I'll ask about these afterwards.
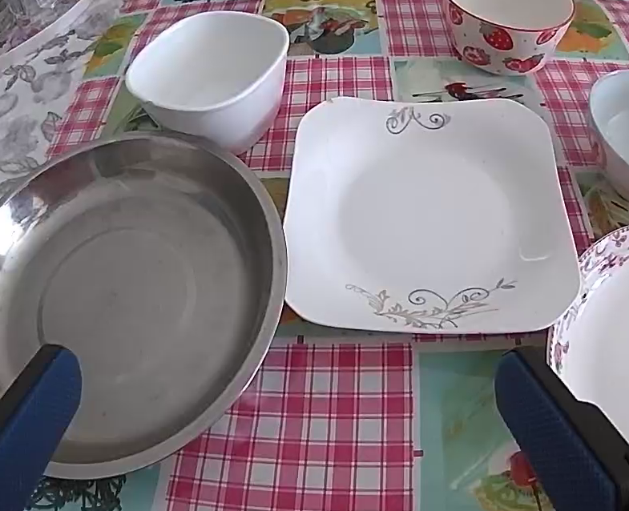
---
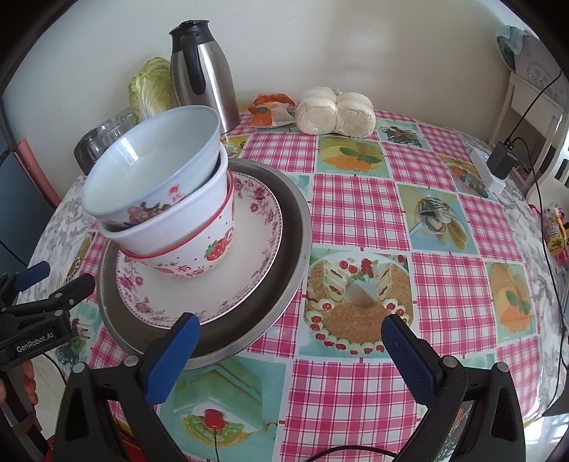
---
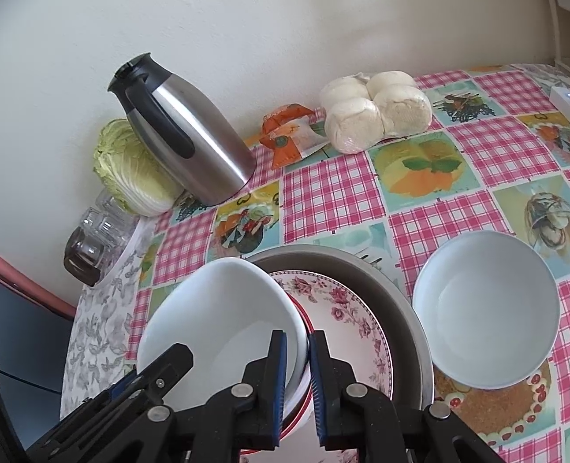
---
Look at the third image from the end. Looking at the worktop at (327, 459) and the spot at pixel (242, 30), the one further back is the spot at pixel (242, 30).
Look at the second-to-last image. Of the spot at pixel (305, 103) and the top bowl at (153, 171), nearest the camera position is the top bowl at (153, 171).
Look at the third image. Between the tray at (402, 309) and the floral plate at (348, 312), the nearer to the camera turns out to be the tray.
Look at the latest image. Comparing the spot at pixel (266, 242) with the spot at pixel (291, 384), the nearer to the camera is the spot at pixel (291, 384).
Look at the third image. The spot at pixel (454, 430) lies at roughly 4.6 centimetres from the camera.
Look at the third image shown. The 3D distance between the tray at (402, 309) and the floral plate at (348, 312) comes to 4.5 centimetres.
